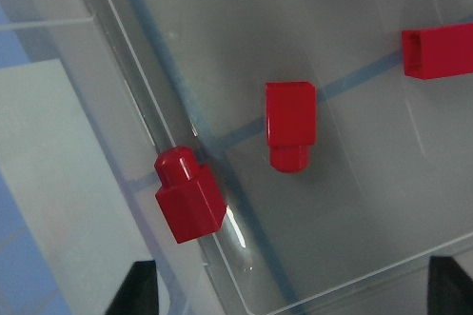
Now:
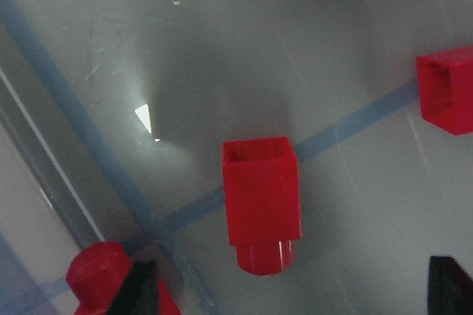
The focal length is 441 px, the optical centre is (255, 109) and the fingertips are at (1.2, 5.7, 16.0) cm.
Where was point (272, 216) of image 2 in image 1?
[297, 126]
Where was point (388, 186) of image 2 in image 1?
[380, 123]
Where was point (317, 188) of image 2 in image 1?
[328, 122]
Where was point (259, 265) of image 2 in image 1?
[285, 164]
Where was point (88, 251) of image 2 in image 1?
[169, 151]
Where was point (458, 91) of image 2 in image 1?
[426, 51]
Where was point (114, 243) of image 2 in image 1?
[186, 147]
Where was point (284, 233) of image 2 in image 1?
[304, 139]
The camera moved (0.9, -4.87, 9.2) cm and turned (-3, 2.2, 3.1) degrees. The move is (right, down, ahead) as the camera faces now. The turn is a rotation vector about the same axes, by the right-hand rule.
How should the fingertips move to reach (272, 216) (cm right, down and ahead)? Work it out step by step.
In image 1: (297, 126)
Lens distortion: small
Without the rotation = (297, 126) rotated by (3, -2.2, -3.1) degrees = (280, 101)
Disparity in y = 101 - 216 = -115 px
Pixels from centre = 101 - 109 = -8 px
Depth = (focal length · move down - pixels from centre · move ahead) / disparity = (441 · (-4.87) - (-8) · 9.2) / (-115) = (-2147.67 - (-73.6)) / (-115) = -2074.07 / (-115) = 18.0 cm
Right of the camera = (x - centre x) · depth / focal length = (272 - 255) · 18.0 / 441 = 0.7 cm
Down from the camera = (y - centre y) · depth / focal length = (216 - 109) · 18.0 / 441 = 4.4 cm
From the fingertips = (right, down, depth) - fingertips = (0.7, 4.4, 18.0) - (1.2, 5.7, 16.0) = (-0.5, -1.3, 2.0) cm
Between the fingers? no
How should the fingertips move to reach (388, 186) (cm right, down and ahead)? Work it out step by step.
In image 1: (380, 123)
Lens distortion: small
Without the rotation = (380, 123) rotated by (3, -2.2, -3.1) degrees = (362, 94)
Disparity in y = 94 - 186 = -92 px
Pixels from centre = 94 - 109 = -15 px
Depth = (focal length · move down - pixels from centre · move ahead) / disparity = (441 · (-4.87) - (-15) · 9.2) / (-92) = (-2147.67 - (-138)) / (-92) = -2009.67 / (-92) = 21.8 cm
Right of the camera = (x - centre x) · depth / focal length = (388 - 255) · 21.8 / 441 = 6.6 cm
Down from the camera = (y - centre y) · depth / focal length = (186 - 109) · 21.8 / 441 = 3.8 cm
From the fingertips = (right, down, depth) - fingertips = (6.6, 3.8, 21.8) - (1.2, 5.7, 16.0) = (5.4, -1.9, 5.8) cm
Between the fingers? no
